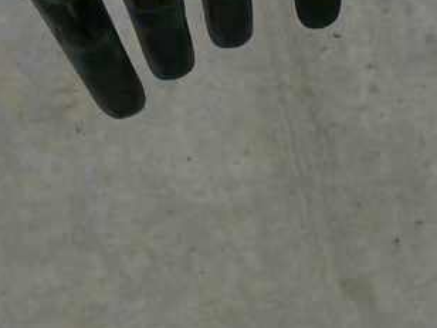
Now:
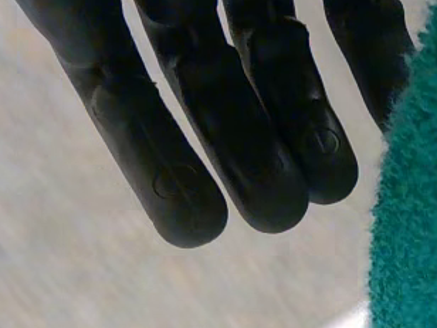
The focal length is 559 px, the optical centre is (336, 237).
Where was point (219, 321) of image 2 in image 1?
out of view
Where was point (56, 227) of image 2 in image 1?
out of view
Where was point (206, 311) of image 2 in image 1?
out of view
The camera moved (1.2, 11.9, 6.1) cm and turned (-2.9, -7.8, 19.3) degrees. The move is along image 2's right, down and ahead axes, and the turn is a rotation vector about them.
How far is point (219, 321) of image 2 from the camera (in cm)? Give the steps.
Match in image 1: out of view, so can't triangulate
Depth by eye ≈ 62.9 cm
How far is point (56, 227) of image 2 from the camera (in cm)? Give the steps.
Match in image 1: out of view, so can't triangulate
Depth by eye ≈ 58.9 cm
